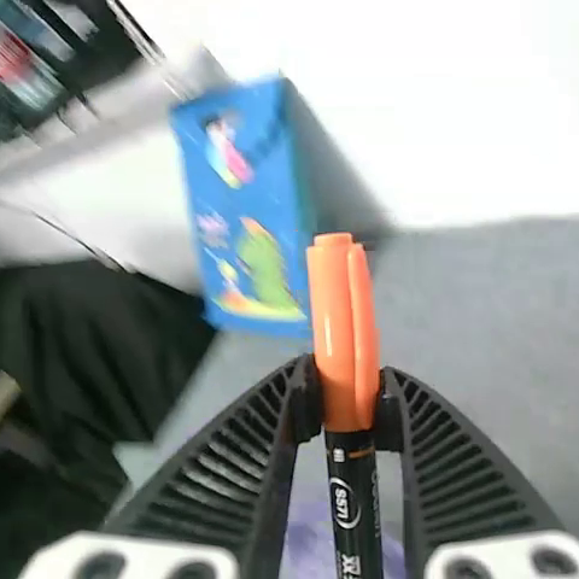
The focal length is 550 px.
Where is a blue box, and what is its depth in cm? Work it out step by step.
Position in the image: (250, 210)
Opposite edges: (227, 88), (272, 333)
Span in the image = √((272 − 227)² + (333 − 88)²) = 249 px
Physical span ≈ 29.6 cm
Distance from the camera = focal length × physical span / span in the image = 550 × 29.6 / 249 = 65.4 cm
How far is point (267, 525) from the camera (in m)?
0.087
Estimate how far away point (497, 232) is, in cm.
57.7
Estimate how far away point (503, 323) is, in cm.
48.7
